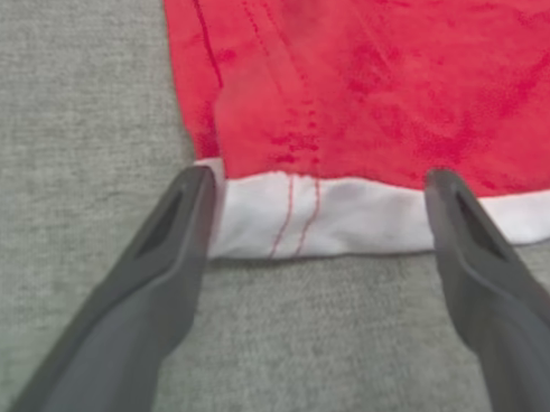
the spot at x=112, y=353 observed depth = 7.1 cm
the spot at x=437, y=404 camera range = 10.3 cm
measured depth of the spot at x=63, y=297 = 10.3 cm
measured depth of the spot at x=441, y=189 = 9.4 cm
excess range of the spot at x=376, y=73 relative to the spot at x=54, y=316 = 2.9 cm
